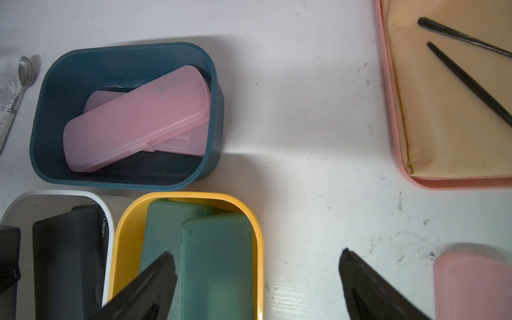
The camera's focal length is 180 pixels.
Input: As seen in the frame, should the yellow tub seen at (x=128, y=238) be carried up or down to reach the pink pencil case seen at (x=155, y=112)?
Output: up
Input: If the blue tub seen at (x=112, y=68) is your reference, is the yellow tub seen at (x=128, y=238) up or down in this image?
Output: down
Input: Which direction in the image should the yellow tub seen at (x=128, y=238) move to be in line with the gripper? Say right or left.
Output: right
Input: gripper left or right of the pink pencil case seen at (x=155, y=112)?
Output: right
